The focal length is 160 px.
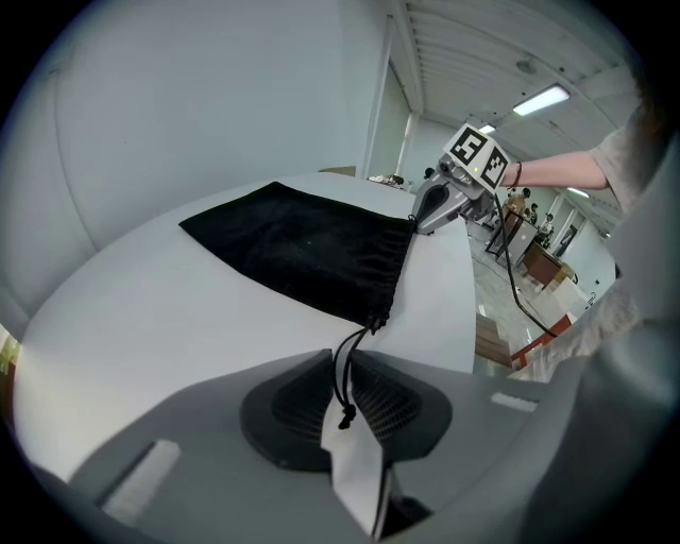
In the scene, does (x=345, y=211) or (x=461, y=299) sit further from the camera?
(x=345, y=211)

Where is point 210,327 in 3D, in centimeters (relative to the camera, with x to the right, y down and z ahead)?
(-11.6, 5.4, 11.9)

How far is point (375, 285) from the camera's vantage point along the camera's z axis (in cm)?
17.0

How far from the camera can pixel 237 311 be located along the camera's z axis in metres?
0.14

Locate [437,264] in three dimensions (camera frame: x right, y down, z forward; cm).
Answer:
(15.5, -0.8, 22.6)

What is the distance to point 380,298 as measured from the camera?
0.16 meters

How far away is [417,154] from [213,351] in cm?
533.1

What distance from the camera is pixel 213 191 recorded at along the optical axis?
0.43m

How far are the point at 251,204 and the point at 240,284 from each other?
20.9 centimetres

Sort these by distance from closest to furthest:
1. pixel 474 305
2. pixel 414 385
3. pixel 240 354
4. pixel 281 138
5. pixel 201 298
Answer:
pixel 414 385 < pixel 240 354 < pixel 201 298 < pixel 474 305 < pixel 281 138

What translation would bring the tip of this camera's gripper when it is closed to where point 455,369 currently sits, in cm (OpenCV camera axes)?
(10.3, 4.1, 0.6)

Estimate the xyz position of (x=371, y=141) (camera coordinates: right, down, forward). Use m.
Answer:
(0.341, -1.293, 1.346)

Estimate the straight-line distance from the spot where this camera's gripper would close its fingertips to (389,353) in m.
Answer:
0.04

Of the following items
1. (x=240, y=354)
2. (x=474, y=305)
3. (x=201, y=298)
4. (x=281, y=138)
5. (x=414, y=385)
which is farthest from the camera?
(x=281, y=138)

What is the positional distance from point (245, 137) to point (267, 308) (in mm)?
655

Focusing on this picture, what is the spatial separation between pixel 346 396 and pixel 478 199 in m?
0.34

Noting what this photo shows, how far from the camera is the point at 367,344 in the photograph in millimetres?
129

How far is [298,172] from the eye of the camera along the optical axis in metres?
0.76

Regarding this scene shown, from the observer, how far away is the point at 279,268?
0.571 feet

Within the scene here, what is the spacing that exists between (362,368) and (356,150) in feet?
5.33

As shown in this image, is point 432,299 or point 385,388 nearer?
point 385,388

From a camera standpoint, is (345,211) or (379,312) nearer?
(379,312)

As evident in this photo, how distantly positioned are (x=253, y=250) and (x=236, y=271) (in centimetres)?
3.6

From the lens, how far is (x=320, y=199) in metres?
0.33

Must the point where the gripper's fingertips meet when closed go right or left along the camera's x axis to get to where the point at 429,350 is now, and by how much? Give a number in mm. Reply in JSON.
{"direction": "right", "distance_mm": 78}

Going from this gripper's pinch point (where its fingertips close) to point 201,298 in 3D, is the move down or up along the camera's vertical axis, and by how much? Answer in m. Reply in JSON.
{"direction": "up", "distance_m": 0.023}

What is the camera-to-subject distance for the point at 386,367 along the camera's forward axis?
0.254ft
